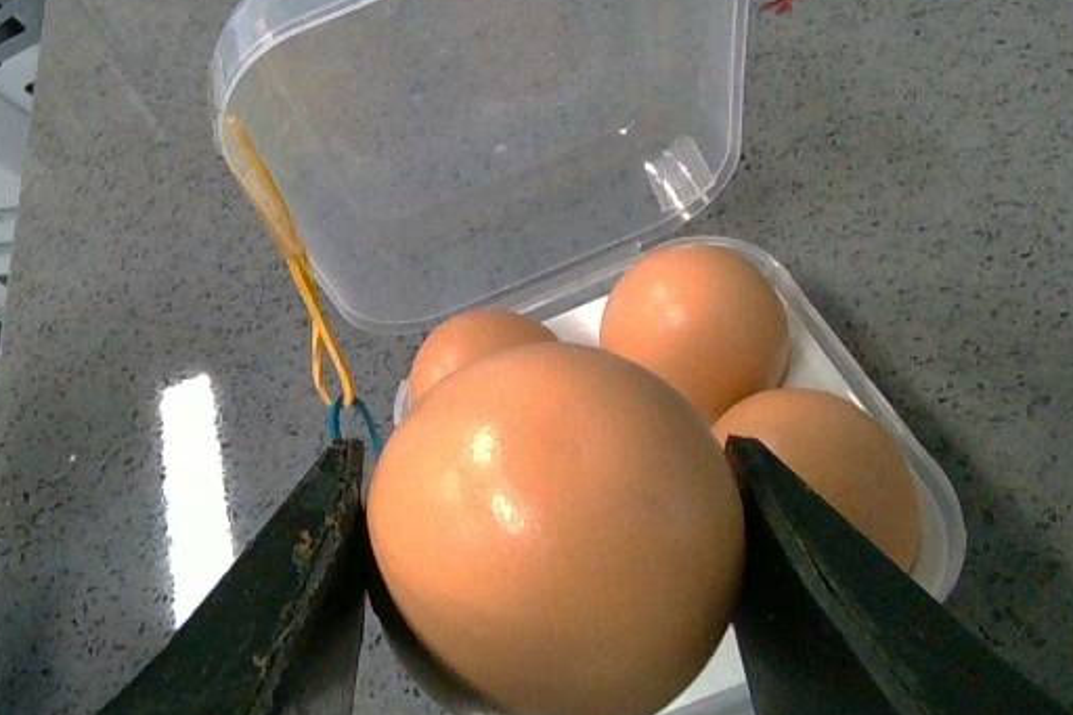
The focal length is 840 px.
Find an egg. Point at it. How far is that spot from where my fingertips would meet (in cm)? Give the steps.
Where the fingertips would meet: pixel (524, 468), depth ≈ 10.0 cm
Egg: pixel (556, 533), depth ≈ 7.7 cm
Ahead = object depth − fingertip depth = 7.7 − 10.0 = -2.3 cm
Right of the fingertips ≈ 0.1 cm
Down from the fingertips ≈ 0.1 cm
Straight-line distance = √(ahead² + right² + down²) = √((-2.3)² + 0.1² + 0.1²) = 2.3 cm
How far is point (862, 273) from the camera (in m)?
0.233
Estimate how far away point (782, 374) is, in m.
0.182
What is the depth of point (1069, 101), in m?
0.249
